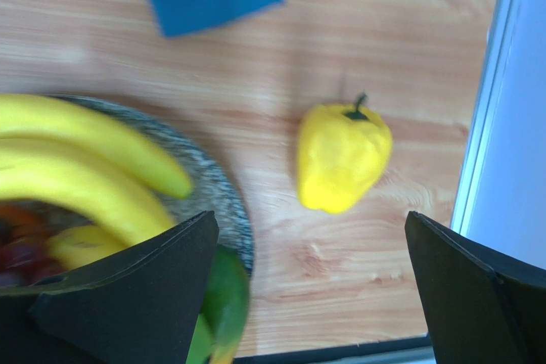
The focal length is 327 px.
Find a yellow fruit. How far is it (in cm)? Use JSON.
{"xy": [342, 156], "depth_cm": 24.3}
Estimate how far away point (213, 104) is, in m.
0.271
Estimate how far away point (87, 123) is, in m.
0.217
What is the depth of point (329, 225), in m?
0.328
